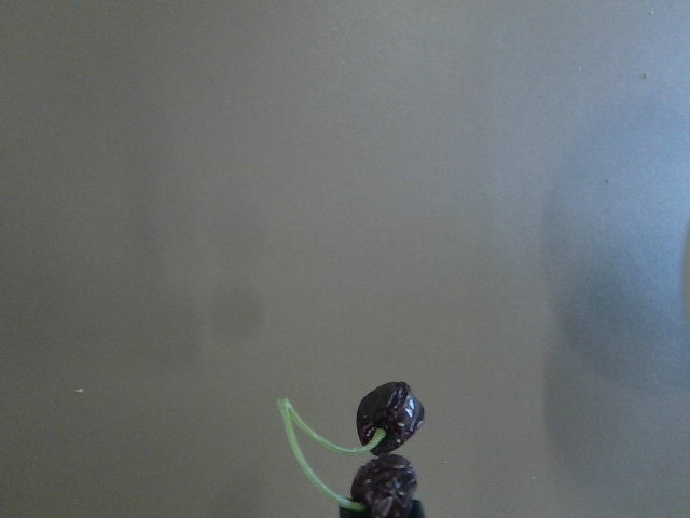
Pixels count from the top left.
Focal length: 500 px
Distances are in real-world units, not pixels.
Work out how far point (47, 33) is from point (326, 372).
Roughly 231 millimeters
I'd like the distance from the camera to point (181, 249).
Roughly 266 millimeters
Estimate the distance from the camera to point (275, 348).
Roughly 275 millimeters
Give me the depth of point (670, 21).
Roughly 381 millimeters
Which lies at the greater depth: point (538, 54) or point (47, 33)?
Point (538, 54)
